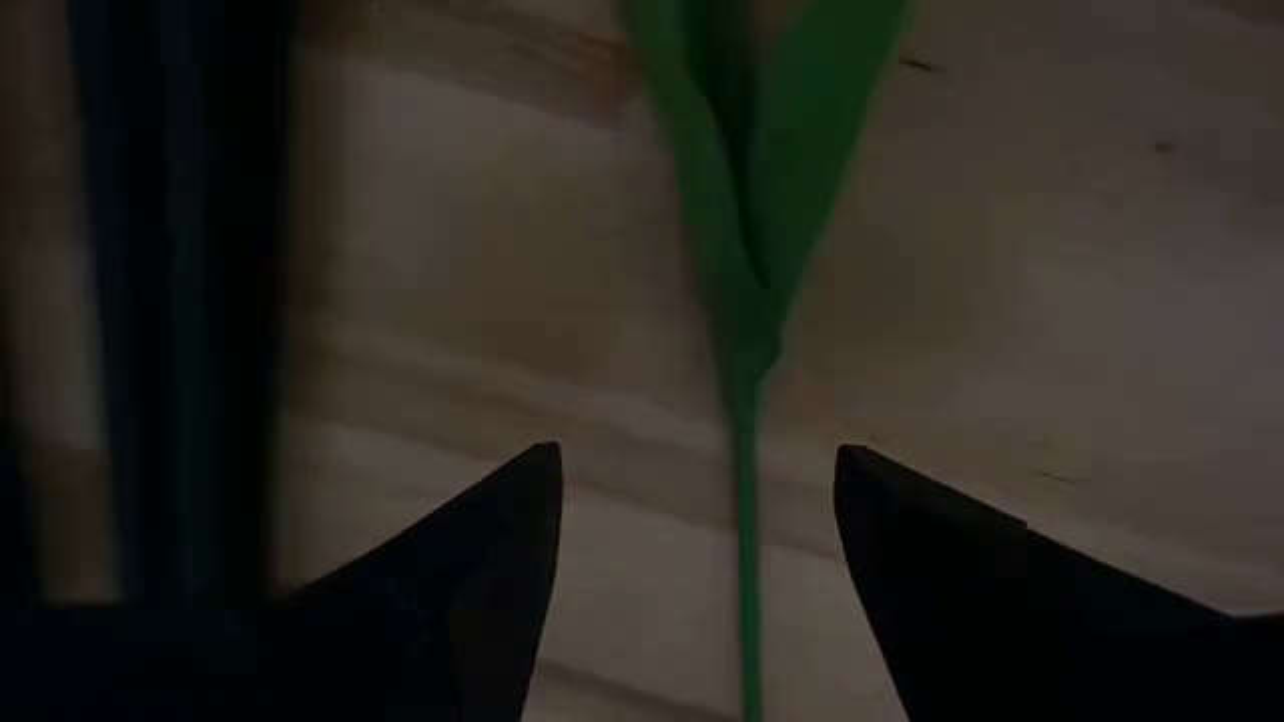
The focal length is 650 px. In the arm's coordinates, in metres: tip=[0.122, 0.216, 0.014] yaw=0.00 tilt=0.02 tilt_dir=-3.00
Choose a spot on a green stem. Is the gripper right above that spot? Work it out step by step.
Green stem: at (745, 502)
Where the gripper would land: (699, 422)
Gap right in the image ≈ 0.010 m
Gap up in the image ≈ -0.018 m
Image right, in the arm's axes = (cos(yaw), sin(yaw)) = (cos(0.00), sin(0.00)) = (1.000, 0.000)
Image up, in the arm's axes = (-sin(yaw), cos(yaw)) = (0.000, 1.000)
Move = gap right × image right + gap up × image up = 0.010 × (1.000, 0.000) + (-0.018) × (0.000, 1.000) = (0.010, -0.018) m
Goal = tip + move = (0.122, 0.216) + (0.010, -0.018) = (0.132, 0.198) m
Distance to move = √(0.010² + (-0.018)²) = 0.021 m
Lined up (within 0.02 m)? 0.021 ≥ 0.02, so no
